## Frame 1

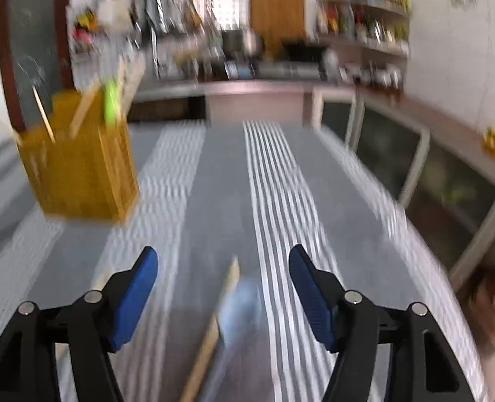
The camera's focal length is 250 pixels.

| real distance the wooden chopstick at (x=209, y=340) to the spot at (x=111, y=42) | 65.3 in |
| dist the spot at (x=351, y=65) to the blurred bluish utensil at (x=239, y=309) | 82.9 in |
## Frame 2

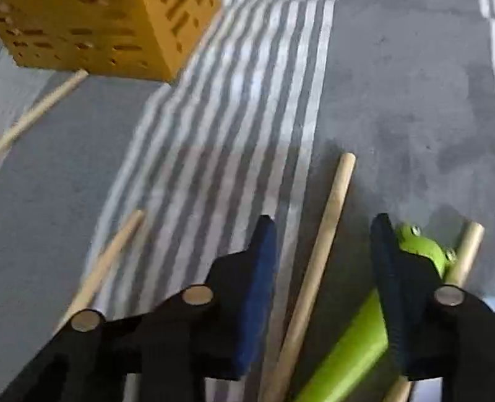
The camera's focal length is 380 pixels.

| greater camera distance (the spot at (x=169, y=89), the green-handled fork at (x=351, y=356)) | the spot at (x=169, y=89) |
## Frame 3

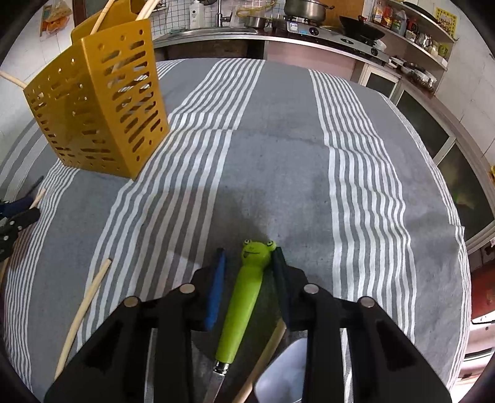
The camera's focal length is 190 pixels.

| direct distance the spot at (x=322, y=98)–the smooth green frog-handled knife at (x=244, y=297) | 10.9 in |
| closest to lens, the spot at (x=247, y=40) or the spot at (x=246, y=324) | the spot at (x=246, y=324) |
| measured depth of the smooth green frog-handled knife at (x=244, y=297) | 3.8 in |
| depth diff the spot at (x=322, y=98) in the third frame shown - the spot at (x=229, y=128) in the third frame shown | 2.1 in |
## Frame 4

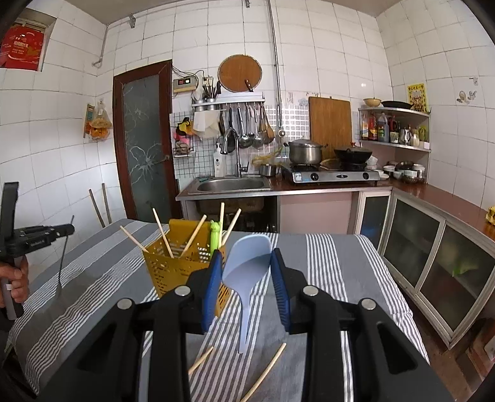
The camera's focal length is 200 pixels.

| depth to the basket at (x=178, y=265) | 12.3 in |
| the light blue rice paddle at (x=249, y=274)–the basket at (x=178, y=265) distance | 9.2 in |
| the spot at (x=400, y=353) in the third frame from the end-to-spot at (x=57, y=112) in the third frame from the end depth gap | 5.1 in |
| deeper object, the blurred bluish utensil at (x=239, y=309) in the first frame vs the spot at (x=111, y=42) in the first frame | the spot at (x=111, y=42) in the first frame |
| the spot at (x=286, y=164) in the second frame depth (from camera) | 6.3 in |
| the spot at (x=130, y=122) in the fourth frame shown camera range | 59.5 in |
